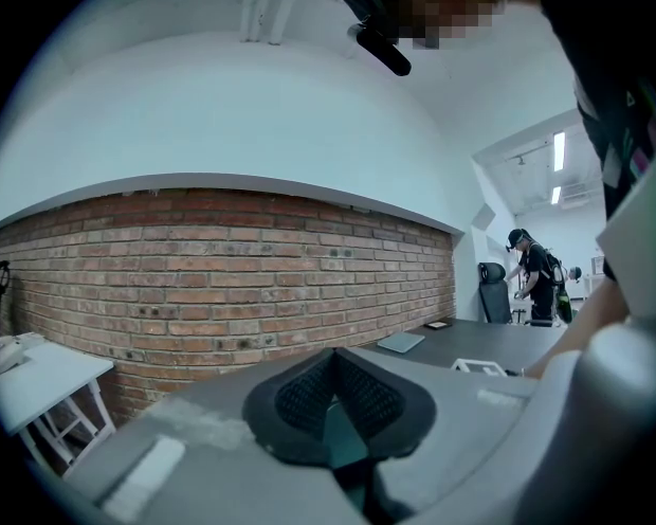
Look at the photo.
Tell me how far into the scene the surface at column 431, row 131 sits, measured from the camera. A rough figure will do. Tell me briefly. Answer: Somewhere near 108 cm.
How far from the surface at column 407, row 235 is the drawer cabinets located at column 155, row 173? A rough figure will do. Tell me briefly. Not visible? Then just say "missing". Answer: missing
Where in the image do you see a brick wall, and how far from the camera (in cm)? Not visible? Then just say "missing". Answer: column 252, row 278, 54 cm
